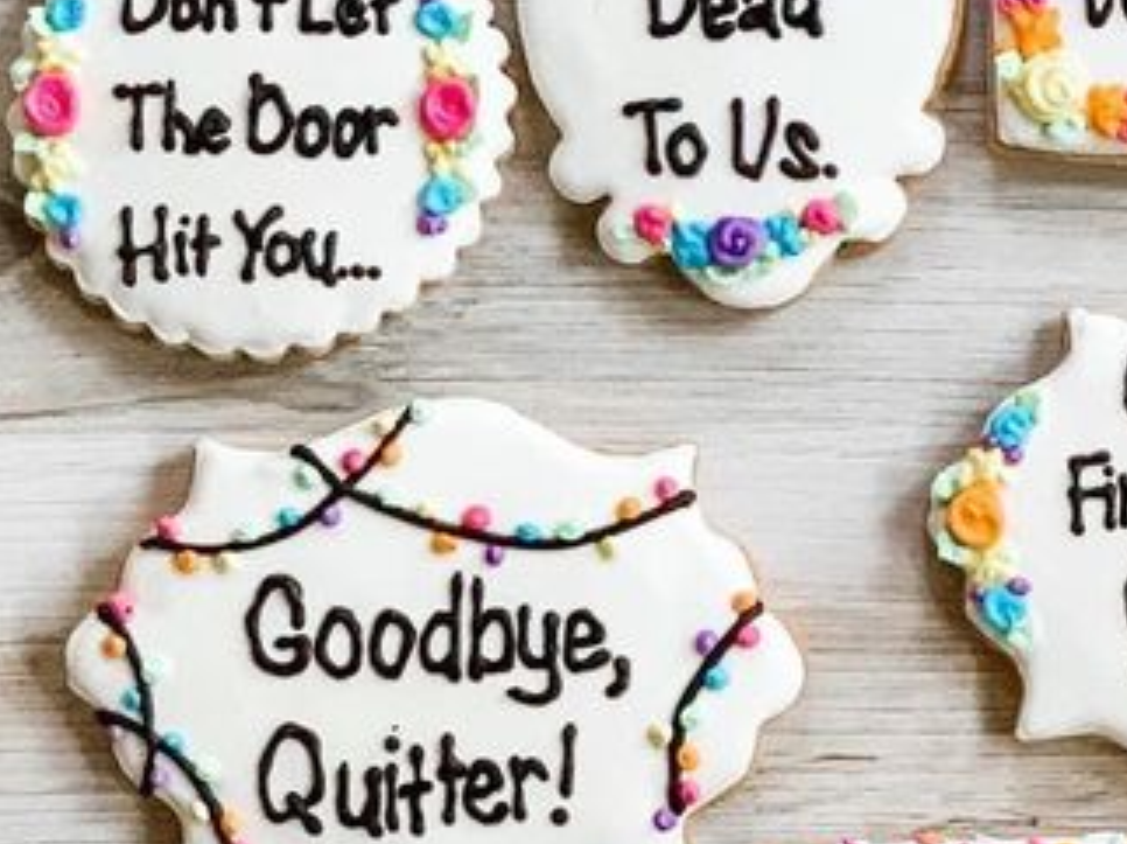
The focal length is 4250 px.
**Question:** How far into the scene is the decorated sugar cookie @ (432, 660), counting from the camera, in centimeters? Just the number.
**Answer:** 63.3

